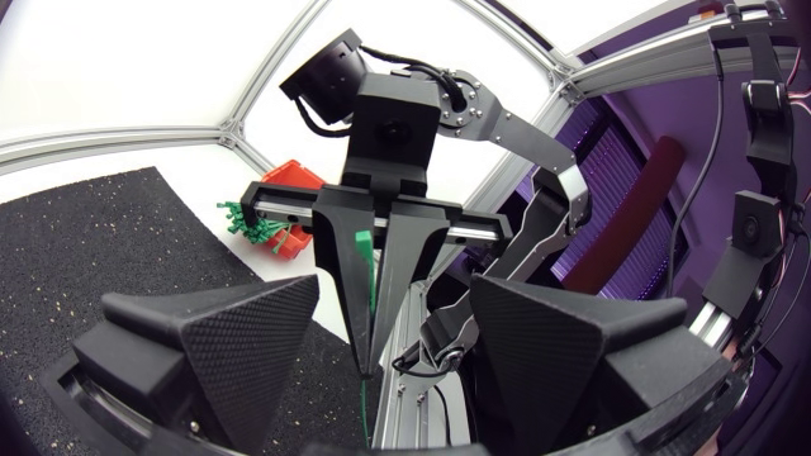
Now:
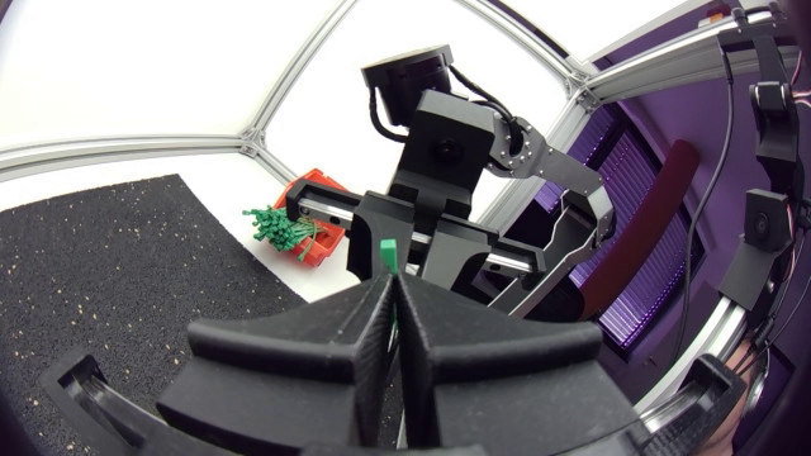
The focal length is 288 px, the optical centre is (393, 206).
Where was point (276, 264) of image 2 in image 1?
[251, 256]
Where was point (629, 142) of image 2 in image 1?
[613, 137]
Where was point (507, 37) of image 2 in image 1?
[490, 28]
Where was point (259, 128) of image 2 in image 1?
[237, 119]
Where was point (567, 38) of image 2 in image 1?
[550, 30]
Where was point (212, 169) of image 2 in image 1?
[190, 160]
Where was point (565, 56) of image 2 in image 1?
[549, 48]
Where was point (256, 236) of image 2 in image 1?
[230, 229]
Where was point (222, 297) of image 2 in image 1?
[196, 291]
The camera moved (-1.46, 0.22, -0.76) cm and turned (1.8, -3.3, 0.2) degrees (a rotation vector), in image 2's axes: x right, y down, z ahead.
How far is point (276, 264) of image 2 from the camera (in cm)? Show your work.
Match in image 1: (251, 256)
Lens distortion: too large to triangulate
Estimated depth ≈ 50.3 cm
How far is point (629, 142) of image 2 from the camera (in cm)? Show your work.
Match in image 1: (613, 137)
Lens distortion: too large to triangulate
Estimated depth ≈ 202.5 cm
